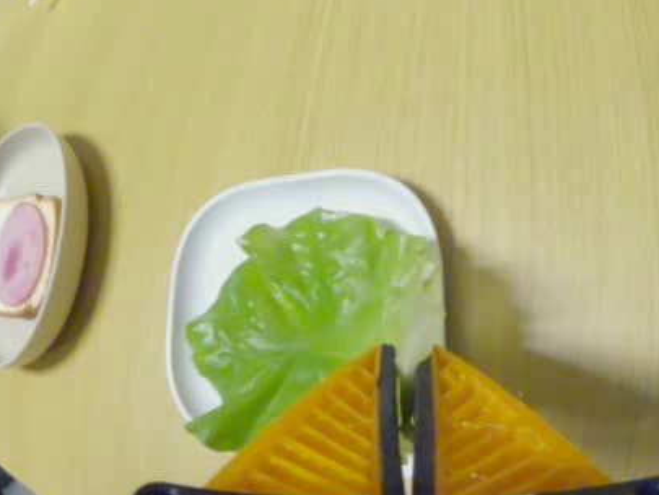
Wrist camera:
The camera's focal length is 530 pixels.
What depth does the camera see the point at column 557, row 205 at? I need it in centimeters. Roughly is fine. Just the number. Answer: 20
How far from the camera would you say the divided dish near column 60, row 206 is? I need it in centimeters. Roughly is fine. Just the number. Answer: Divided dish not found.
